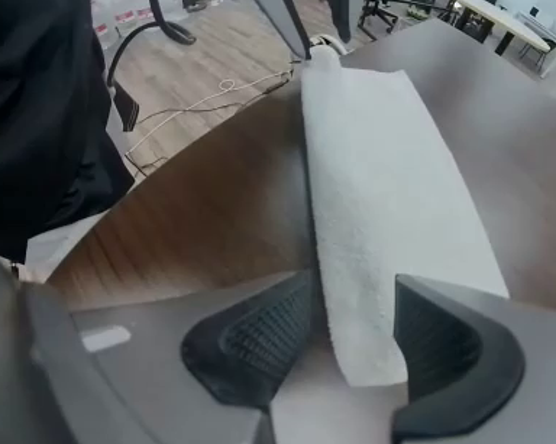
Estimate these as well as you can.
How far back from the lens is the towel located at [374, 165]? Reply in plain English.
Answer: As far as I can tell, the towel located at [374, 165] is 6.6 inches from the camera.
Which is closer to the camera if you compare the point at [173, 240] and the point at [471, 65]? Reply in plain English.
Answer: Depth-wise, of the point at [173, 240] and the point at [471, 65], the nearer is the point at [173, 240].
camera to the point at [190, 174] longer than camera to the point at [371, 16]? True or false?
Answer: False
Which one is farther, camera-wise: the point at [364, 64] or the point at [175, 55]? Reply in plain English.
Answer: Between the point at [364, 64] and the point at [175, 55], the more distant from the lens is the point at [175, 55].
Let me know the depth of the point at [508, 239]. Reply in plain English.
Answer: Looking through the camera, the point at [508, 239] is about 5.3 inches away.
What distance separates the towel located at [374, 165] from the point at [190, 174]? Reply in plain English.
Answer: The 3D distance between the towel located at [374, 165] and the point at [190, 174] comes to 6.0 inches.
Quick check: how far is the point at [173, 240] from the point at [364, 64]? Reply in plain English.
Answer: The point at [173, 240] and the point at [364, 64] sit about 11.6 inches from each other.
Give me the direct distance from the point at [175, 55] to the point at [508, 239]. Reply in plain English.
Answer: Between the point at [175, 55] and the point at [508, 239], the distance is 83.7 inches.
